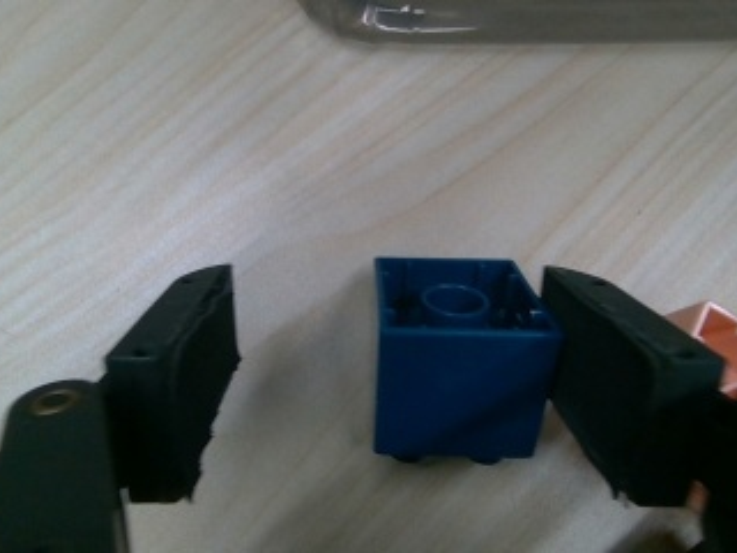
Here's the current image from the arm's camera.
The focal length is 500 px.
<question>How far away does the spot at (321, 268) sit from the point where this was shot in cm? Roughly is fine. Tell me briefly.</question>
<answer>Depth: 12 centimetres.</answer>
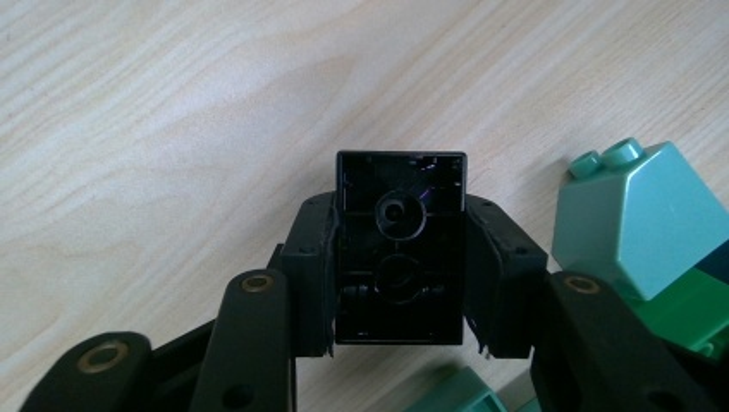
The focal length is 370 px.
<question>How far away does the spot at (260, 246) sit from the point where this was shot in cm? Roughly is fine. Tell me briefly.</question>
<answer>Depth: 12 centimetres.</answer>
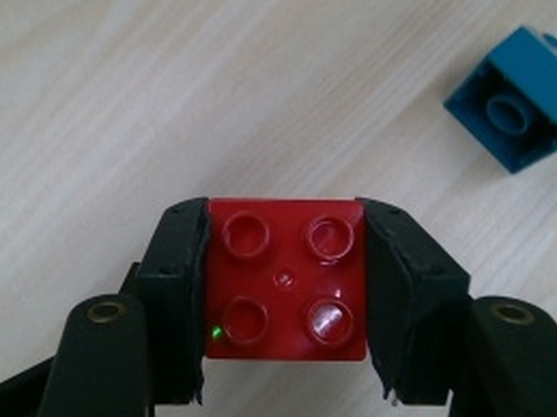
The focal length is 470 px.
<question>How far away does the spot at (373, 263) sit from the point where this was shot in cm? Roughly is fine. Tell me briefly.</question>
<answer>Depth: 9 centimetres.</answer>
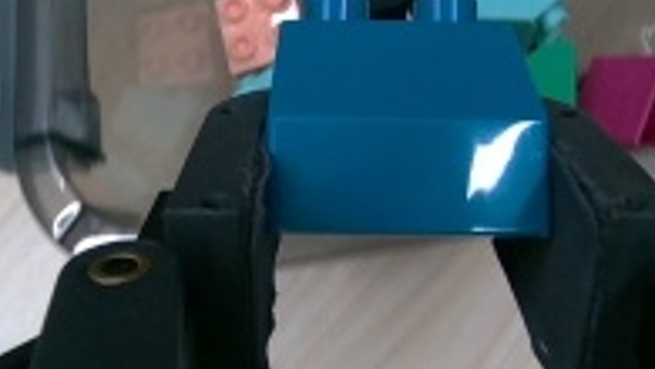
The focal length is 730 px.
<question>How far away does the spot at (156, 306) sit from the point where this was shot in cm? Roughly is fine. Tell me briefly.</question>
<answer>Depth: 7 centimetres.</answer>
